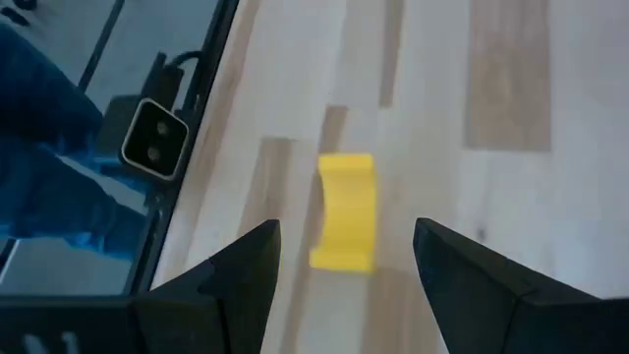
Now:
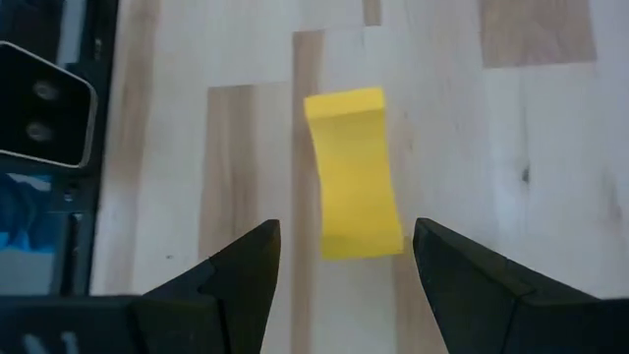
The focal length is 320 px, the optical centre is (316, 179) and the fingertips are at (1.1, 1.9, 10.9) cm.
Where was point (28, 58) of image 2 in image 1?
[157, 108]
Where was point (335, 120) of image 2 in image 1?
[339, 173]
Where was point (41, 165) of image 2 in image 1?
[147, 175]
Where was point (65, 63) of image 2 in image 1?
[175, 110]
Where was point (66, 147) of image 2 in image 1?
[165, 165]
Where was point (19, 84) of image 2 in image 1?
[148, 123]
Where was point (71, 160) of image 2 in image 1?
[167, 172]
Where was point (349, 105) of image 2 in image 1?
[348, 163]
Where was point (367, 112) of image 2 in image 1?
[360, 170]
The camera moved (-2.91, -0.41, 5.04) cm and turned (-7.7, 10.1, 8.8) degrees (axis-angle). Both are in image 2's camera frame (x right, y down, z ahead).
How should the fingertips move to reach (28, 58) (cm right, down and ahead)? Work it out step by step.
Same point in image 1: (157, 108)
Lens distortion: small
Without the rotation = (157, 108) rotated by (7.7, -10.1, -8.8) degrees = (56, 84)
Parallax in x = 56 - 28 = 28 px
Pixels from centre = 56 - 316 = -260 px
Depth = (focal length * move right - pixels from centre * move ahead) / parallax = (320 * (-2.91) - (-260) * 5.04) / 28 = (-931.2 - (-1310.4)) / 28 = 379.2 / 28 = 13.5 cm
Right of the camera: about -12.3 cm
Down from the camera: about -5.2 cm
Offset = (right, down, depth) - fingertips = (-12.3, -5.2, 13.5) - (1.1, 1.9, 10.9) = (-13.4, -7.1, 2.6) cm
Between the fingers? no
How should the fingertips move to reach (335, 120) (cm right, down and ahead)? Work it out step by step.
Same point in image 1: (339, 173)
Lens distortion: small
Without the rotation = (339, 173) rotated by (7.7, -10.1, -8.8) degrees = (278, 130)
Parallax in x = 278 - 335 = -57 px
Pixels from centre = 278 - 316 = -38 px
Depth = (focal length * move right - pixels from centre * move ahead) / parallax = (320 * (-2.91) - (-38) * 5.04) / (-57) = (-931.2 - (-191.52)) / (-57) = -739.68 / (-57) = 13.0 cm
Right of the camera = (x - centre x) * depth / focal length = (335 - 316) * 13.0 / 320 = 0.8 cm
Down from the camera = (y - centre y) * depth / focal length = (120 - 179) * 13.0 / 320 = -2.4 cm
Offset = (right, down, depth) - fingertips = (0.8, -2.4, 13.0) - (1.1, 1.9, 10.9) = (-0.3, -4.3, 2.1) cm
Between the fingers? no
